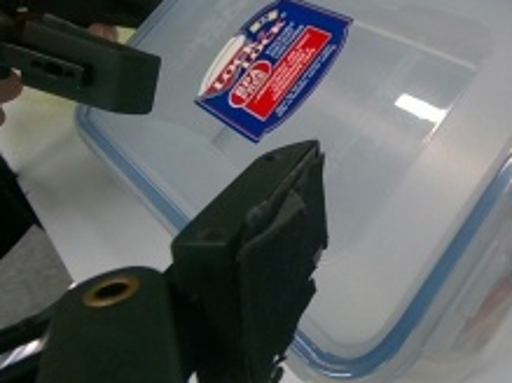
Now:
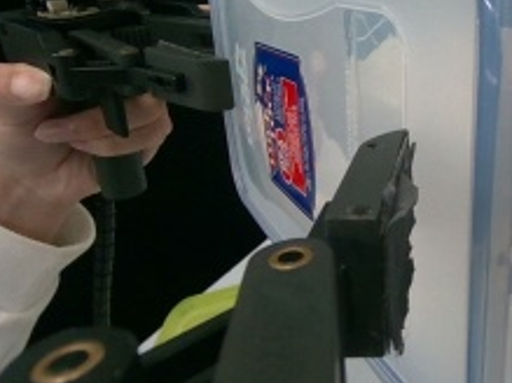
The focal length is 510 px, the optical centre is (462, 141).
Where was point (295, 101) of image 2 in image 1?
moved
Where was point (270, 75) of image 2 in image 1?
moved
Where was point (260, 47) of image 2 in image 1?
moved
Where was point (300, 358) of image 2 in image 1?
on the gripper
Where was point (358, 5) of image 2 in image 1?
moved
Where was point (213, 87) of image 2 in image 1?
moved
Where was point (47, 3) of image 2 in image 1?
out of view
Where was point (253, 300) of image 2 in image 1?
on the gripper
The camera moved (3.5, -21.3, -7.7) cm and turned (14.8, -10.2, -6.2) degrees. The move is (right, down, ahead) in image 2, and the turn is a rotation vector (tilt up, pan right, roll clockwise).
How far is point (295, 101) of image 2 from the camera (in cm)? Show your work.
In image 1: it moved, so can't triangulate
Estimated depth ≈ 19.8 cm
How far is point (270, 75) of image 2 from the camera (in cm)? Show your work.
In image 1: it moved, so can't triangulate
Estimated depth ≈ 21.4 cm
